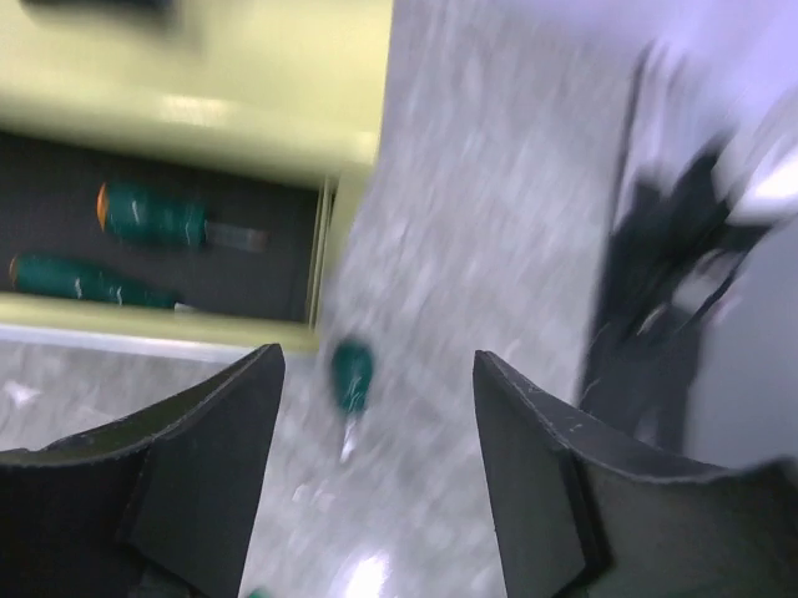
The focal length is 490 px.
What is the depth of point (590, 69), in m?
0.596
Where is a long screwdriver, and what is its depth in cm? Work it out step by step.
Position in the image: (137, 214)
Endpoints: (174, 245), (187, 202)
Apparent size = √((187 - 174)² + (245 - 202)²) = 45 px
Real size ≈ 2.9 cm
Distance from the camera = focal length · real size / apparent size = 490 · 2.9 / 45 = 31.6 cm
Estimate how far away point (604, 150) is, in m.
0.558
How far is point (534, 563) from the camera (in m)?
0.086
